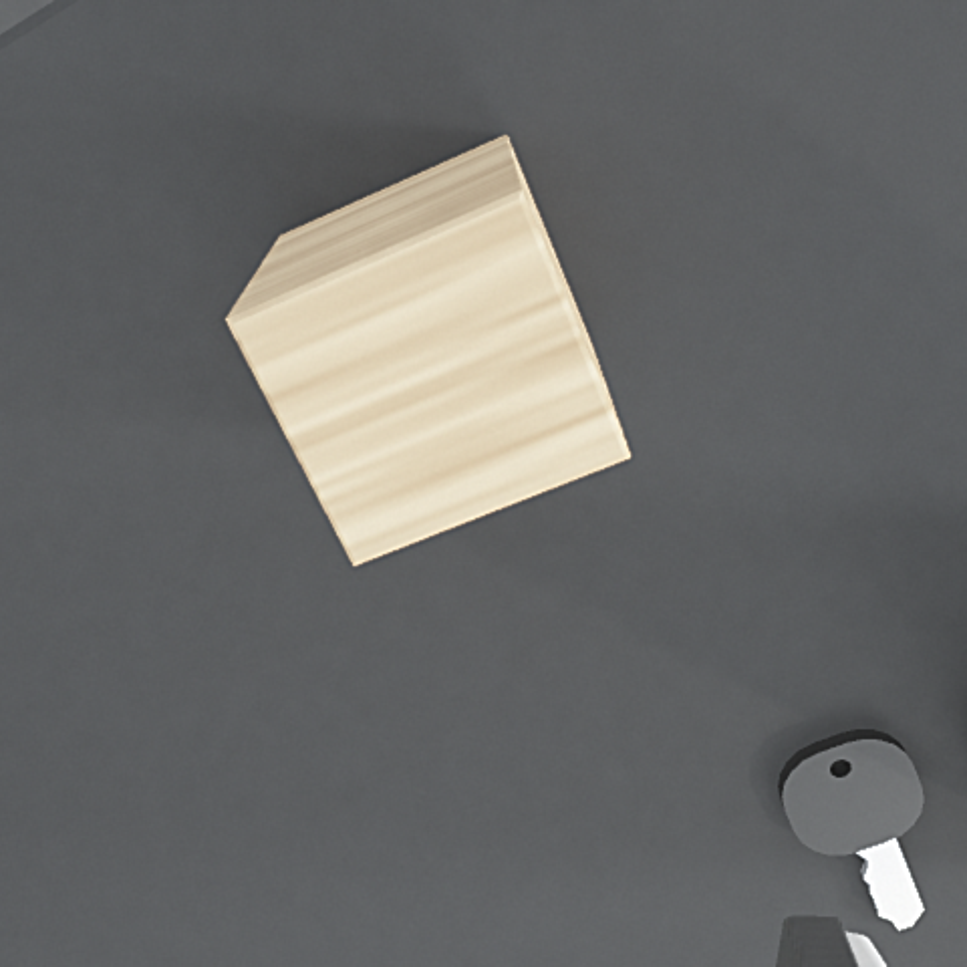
> Given the gripper's current pointing direction, how far ahead of the fingertips is the block?
A: 2.7 centimeters B: 1.7 centimeters C: 4.1 centimeters
C: 4.1 centimeters
> Given the gripper's current pointing direction, how far ahead of the fingertips is the key?
A: 8.5 centimeters B: 4.9 centimeters
A: 8.5 centimeters
> Given the gripper's current pointing direction, how far ahead of the fingertips is pixel (103, 559)?
A: 9.1 centimeters B: 5.3 centimeters
A: 9.1 centimeters
> For the key, what's the left/right correction for the gripper?
A: 9.0 centimeters right B: 9.0 centimeters left
A: 9.0 centimeters right
> Need the vertical delta between the gripper's pointing axis and the block in end-effector coordinates.
A: 5.3 centimeters down B: 5.3 centimeters up
B: 5.3 centimeters up
> The block: left or right of the hand?
A: left B: right
B: right
